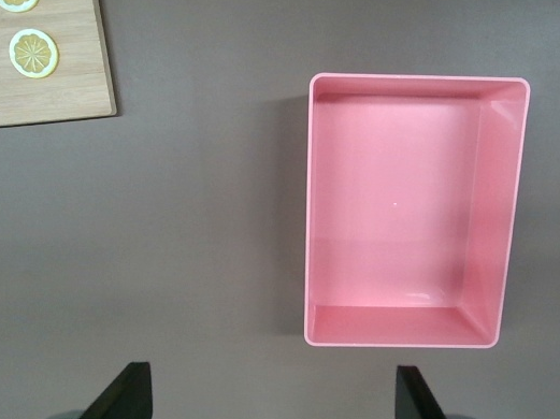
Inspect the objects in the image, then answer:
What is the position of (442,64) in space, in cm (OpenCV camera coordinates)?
(21.1, -18.8, 53.2)

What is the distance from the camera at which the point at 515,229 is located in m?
0.56

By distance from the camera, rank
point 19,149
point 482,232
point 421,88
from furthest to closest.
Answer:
point 19,149, point 482,232, point 421,88

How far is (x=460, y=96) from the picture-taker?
530 mm

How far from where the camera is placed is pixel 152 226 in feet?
1.95

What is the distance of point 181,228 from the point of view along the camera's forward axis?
1.942ft

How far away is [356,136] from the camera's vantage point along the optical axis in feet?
1.82

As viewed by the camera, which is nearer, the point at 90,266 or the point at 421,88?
the point at 421,88

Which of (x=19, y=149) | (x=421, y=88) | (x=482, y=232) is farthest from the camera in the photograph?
(x=19, y=149)

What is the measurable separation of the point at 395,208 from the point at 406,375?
1.488ft

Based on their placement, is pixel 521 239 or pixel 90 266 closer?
pixel 521 239

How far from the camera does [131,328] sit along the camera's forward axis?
0.62 metres

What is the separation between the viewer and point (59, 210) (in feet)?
1.96

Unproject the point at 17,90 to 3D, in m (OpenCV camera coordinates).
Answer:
(-0.338, -0.153, 0.558)

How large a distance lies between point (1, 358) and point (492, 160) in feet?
2.49

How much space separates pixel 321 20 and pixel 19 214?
0.49m

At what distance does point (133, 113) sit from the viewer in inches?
22.33

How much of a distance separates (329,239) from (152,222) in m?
0.25

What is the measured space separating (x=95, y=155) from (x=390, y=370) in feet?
1.72

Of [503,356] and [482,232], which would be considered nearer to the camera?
[482,232]

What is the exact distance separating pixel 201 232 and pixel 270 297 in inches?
5.32

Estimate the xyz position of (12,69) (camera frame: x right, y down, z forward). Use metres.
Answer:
(-0.340, -0.178, 0.552)

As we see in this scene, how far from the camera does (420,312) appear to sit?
57.9cm
